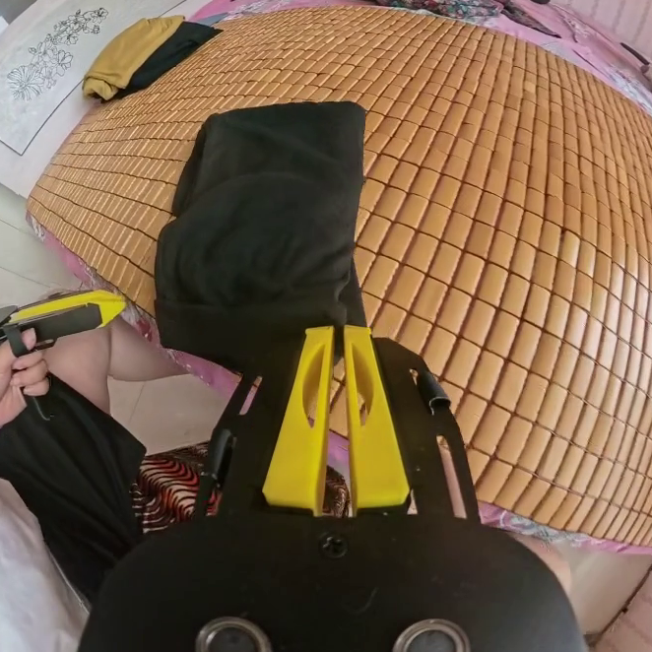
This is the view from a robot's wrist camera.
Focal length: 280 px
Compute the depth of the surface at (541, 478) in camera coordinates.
183 millimeters
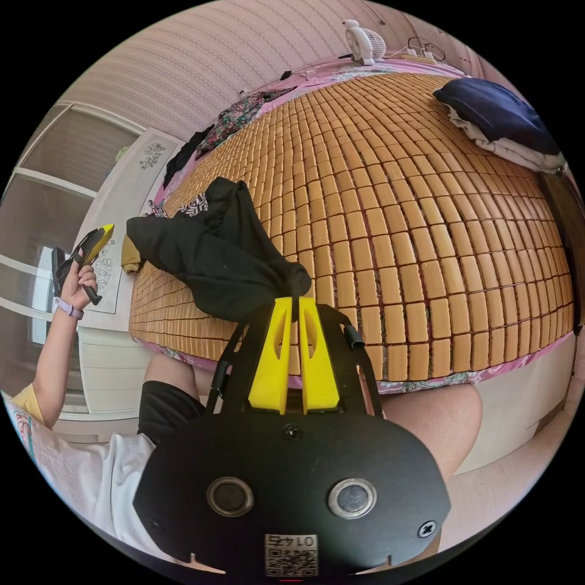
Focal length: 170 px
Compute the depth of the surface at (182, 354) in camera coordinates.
393 millimeters
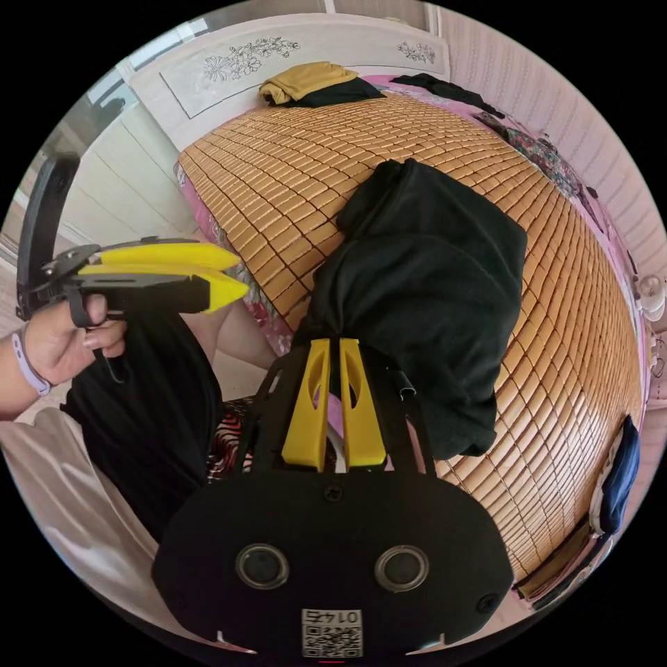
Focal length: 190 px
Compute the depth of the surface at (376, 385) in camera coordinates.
84 millimeters
